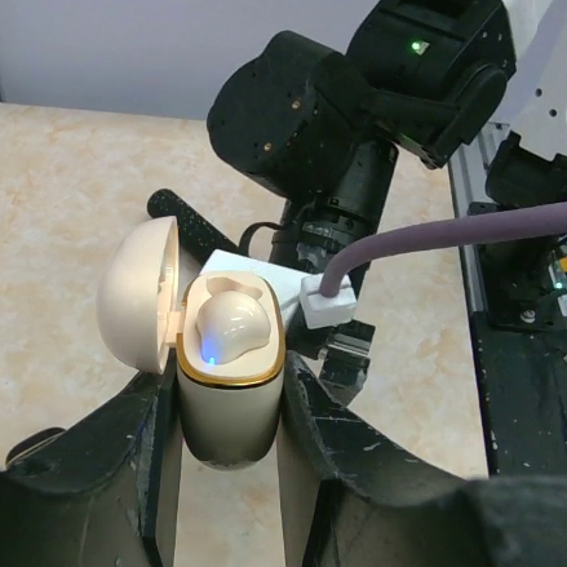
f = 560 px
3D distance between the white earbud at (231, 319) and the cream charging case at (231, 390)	1.4 centimetres
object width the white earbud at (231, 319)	1.4 centimetres
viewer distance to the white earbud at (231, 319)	10.9 centimetres
